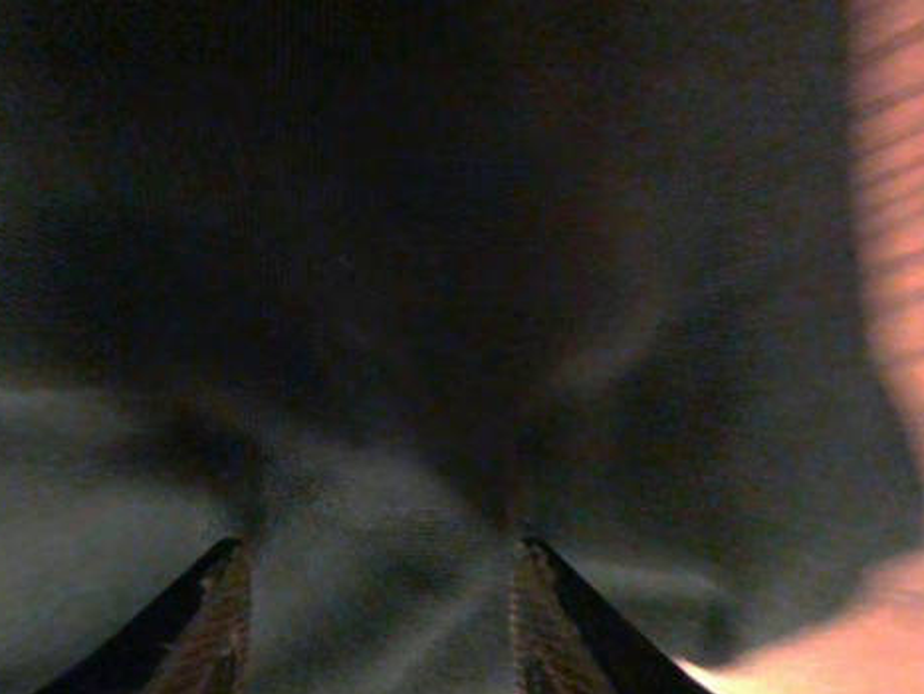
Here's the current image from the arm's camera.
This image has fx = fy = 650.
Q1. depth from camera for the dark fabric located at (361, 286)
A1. 3.7 inches

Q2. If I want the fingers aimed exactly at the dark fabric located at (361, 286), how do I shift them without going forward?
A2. 0.1 inches to the left / 1.6 inches up

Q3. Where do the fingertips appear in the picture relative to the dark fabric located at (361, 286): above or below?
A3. below

